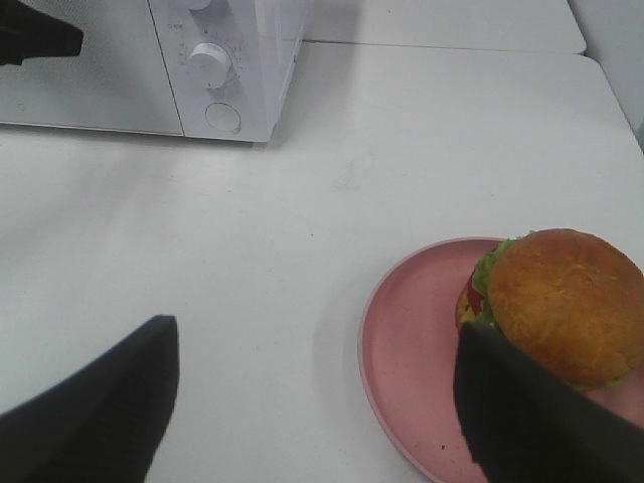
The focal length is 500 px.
1. How far off is the dial located at (211, 70) from the fingertips in each gripper direction?
Options: left by 4 inches, up by 1 inch, forward by 15 inches | right by 4 inches, down by 1 inch, forward by 15 inches | right by 4 inches, up by 1 inch, forward by 15 inches | left by 4 inches, down by 1 inch, forward by 15 inches
left by 4 inches, up by 1 inch, forward by 15 inches
2. The gripper needs to line up with the pink plate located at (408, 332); what side-to-side move does that take?
Options: right by 3 inches | left by 3 inches
right by 3 inches
3. Determine the lateral and vertical displacement of the end effector required to align it with the microwave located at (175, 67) in the gripper's own frame.
Options: right by 5 inches, down by 2 inches | left by 5 inches, down by 2 inches | left by 5 inches, up by 2 inches | right by 5 inches, up by 2 inches
left by 5 inches, up by 2 inches
4. How far past the fingertips, in the pointing direction, is the microwave?
Options: 31 inches | 16 inches
16 inches
5. can u tell if the burger is left or right of gripper
Options: right | left
right
